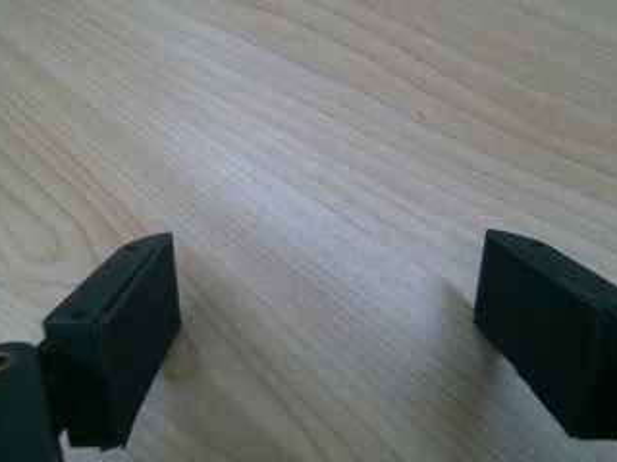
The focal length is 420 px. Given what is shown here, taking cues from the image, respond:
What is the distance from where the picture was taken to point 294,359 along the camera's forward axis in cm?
9.9

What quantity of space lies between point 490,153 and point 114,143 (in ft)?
0.382

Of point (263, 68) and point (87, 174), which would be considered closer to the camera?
point (87, 174)

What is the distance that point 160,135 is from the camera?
5.13 inches

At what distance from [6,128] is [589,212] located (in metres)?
0.179

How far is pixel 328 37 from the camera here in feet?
0.510

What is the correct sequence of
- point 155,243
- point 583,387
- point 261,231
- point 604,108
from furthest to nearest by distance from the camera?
point 604,108 → point 261,231 → point 155,243 → point 583,387

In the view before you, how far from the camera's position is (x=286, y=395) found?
0.311 feet

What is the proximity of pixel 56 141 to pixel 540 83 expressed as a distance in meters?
0.162

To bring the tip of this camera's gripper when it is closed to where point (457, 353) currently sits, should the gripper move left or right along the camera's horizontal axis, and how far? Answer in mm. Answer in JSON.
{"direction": "right", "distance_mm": 30}

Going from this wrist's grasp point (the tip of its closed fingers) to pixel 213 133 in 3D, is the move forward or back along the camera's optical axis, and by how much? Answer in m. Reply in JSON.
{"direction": "forward", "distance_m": 0.019}

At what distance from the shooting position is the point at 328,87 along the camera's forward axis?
14.2 centimetres

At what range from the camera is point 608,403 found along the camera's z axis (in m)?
0.061

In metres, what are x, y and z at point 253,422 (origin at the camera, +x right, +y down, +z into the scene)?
(-0.012, 0.042, 0.092)

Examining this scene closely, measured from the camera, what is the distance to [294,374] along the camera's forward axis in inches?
3.82

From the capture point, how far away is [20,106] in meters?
0.135

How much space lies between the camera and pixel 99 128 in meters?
0.131

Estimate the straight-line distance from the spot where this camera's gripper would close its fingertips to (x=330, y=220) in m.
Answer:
0.010

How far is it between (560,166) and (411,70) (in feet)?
0.189

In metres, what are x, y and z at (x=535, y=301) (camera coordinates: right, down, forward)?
(0.038, 0.012, 0.072)

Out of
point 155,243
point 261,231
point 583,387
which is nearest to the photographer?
point 583,387

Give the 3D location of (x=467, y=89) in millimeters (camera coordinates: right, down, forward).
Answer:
(54, -48, 143)

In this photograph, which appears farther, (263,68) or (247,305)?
(263,68)

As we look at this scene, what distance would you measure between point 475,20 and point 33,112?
0.163 meters

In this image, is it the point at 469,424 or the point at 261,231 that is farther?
the point at 261,231

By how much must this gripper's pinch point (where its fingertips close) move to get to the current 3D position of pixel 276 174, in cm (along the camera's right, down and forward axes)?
(-1.4, -2.3, 1.2)
